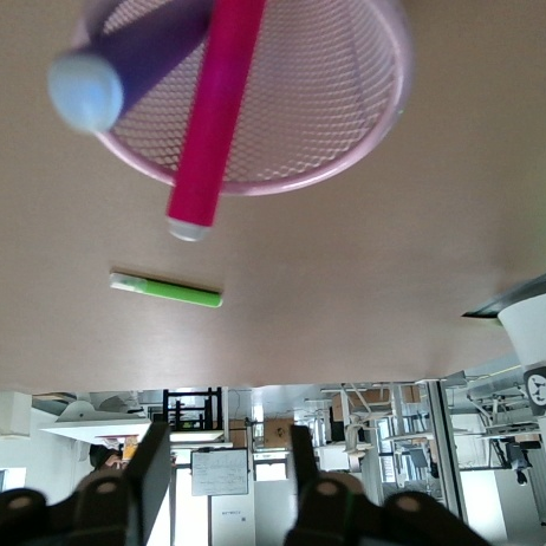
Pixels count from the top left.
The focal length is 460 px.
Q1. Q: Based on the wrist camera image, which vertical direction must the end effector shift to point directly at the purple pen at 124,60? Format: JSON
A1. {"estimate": "up"}

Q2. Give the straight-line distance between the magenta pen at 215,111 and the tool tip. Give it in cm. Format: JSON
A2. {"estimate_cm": 11.4}

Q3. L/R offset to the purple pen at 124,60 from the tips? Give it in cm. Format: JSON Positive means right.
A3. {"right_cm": -2.1}

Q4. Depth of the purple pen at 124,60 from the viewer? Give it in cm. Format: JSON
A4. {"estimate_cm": 10.4}

